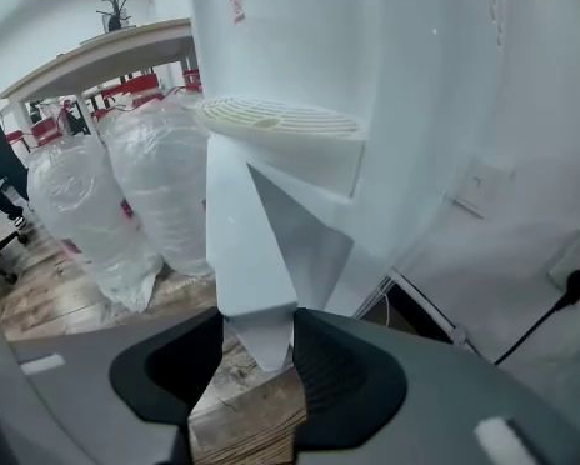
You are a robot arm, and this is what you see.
I'd like the distance from the camera to the surface at (146, 314).
A) 206 mm B) 392 mm C) 1423 mm D) 747 mm
Answer: B
In terms of distance from the camera, does the surface at (246, 385) exceed the surface at (98, 285)?
A) Yes B) No
Answer: B
Tell me the distance between the camera and the surface at (186, 211).
A) 354 mm B) 100 mm C) 53 mm D) 188 mm
Answer: A
The surface at (354, 160) is how far from the camera?
A) 202 mm B) 19 mm C) 42 mm D) 93 mm
Answer: D
how far the surface at (175, 284) from the surface at (186, 211)
A) 236 mm B) 135 mm
Answer: A
